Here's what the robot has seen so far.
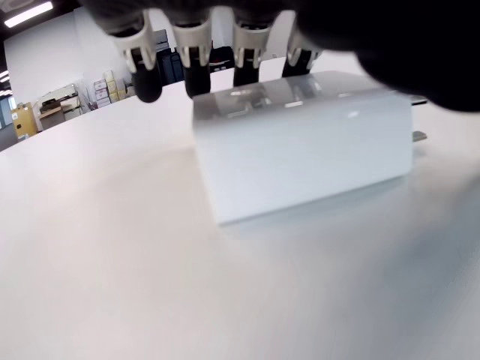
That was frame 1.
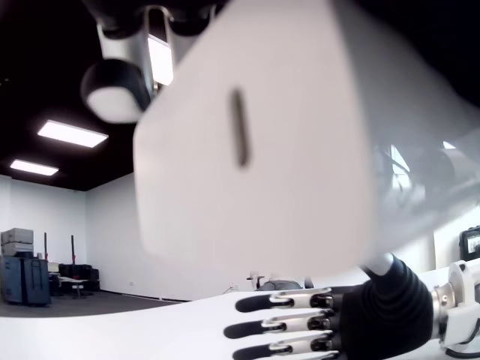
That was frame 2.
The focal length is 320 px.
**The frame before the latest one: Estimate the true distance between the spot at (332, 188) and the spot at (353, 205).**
0.011 metres

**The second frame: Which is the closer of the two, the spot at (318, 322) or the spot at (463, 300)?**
the spot at (463, 300)

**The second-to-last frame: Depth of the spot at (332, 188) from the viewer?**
0.114 metres

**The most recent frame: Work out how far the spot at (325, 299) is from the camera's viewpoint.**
0.178 metres

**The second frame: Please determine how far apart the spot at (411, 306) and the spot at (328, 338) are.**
0.058 metres

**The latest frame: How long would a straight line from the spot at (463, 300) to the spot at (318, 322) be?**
0.093 metres

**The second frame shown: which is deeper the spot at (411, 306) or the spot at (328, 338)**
the spot at (328, 338)

